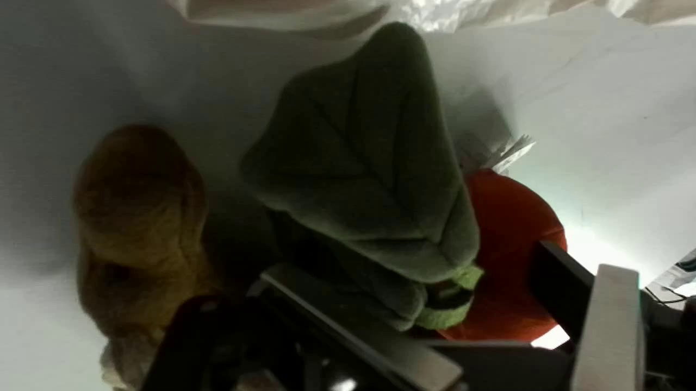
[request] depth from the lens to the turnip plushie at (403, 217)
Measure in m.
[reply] 0.112 m.
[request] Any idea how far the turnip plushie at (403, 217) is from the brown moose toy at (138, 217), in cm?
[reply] 8.1 cm.
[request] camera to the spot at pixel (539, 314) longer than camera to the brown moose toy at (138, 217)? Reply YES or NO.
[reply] YES.
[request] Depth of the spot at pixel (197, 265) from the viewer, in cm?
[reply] 14.9 cm.
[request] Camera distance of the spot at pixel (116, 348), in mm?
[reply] 139 mm.
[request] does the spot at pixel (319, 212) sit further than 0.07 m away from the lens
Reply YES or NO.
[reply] YES.
